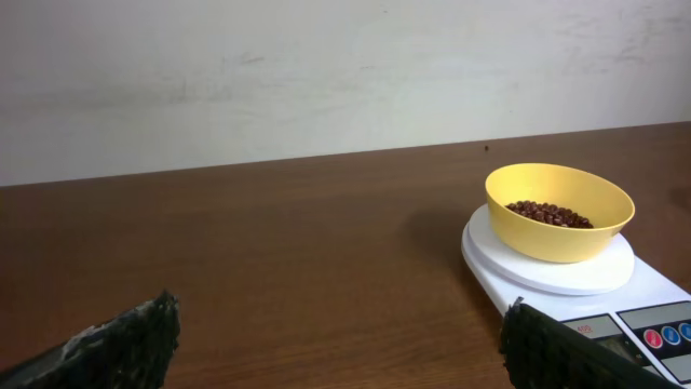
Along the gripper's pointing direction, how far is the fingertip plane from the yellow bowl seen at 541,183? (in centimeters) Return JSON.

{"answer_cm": 26.9}

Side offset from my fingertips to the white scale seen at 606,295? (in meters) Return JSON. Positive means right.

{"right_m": 0.217}

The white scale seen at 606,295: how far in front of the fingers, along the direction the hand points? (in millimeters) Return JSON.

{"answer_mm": 152}

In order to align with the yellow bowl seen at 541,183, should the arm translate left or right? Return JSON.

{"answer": "right"}

